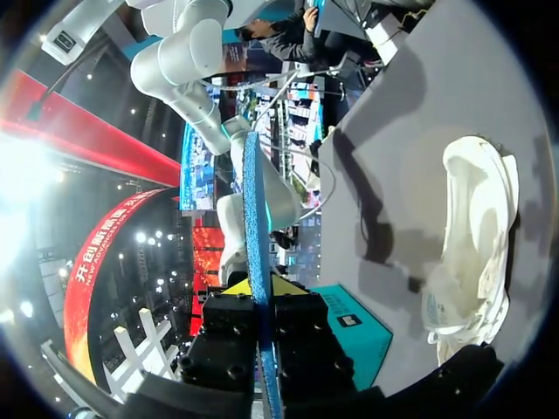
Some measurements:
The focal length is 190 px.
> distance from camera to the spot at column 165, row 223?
205.5 inches
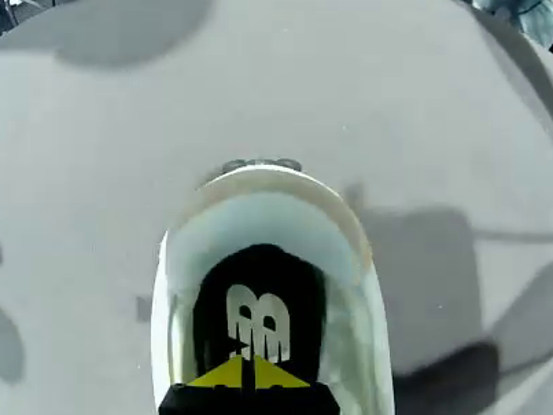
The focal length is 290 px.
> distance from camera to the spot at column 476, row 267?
6.9 inches
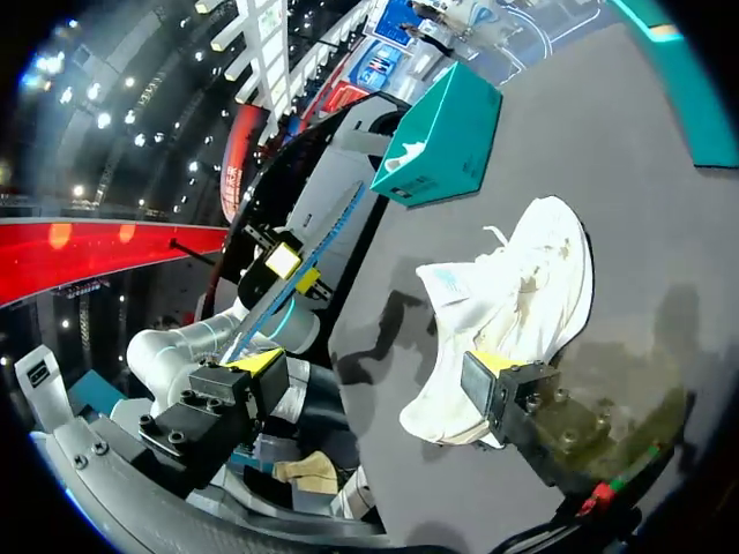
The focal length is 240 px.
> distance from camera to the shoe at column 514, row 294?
6.9 inches
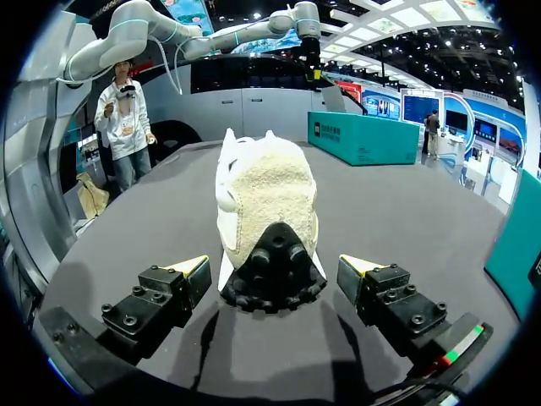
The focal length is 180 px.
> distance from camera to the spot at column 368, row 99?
165.0 inches
